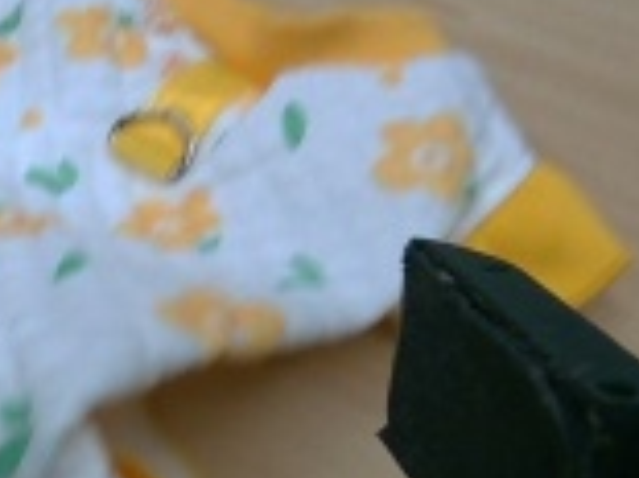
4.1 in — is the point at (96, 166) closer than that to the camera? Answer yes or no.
no
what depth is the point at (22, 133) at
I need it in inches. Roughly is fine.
9
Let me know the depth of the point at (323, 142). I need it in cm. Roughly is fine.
24
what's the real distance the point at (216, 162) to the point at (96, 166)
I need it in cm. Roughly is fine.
3
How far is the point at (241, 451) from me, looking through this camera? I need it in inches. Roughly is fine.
8
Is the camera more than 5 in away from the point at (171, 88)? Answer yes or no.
yes
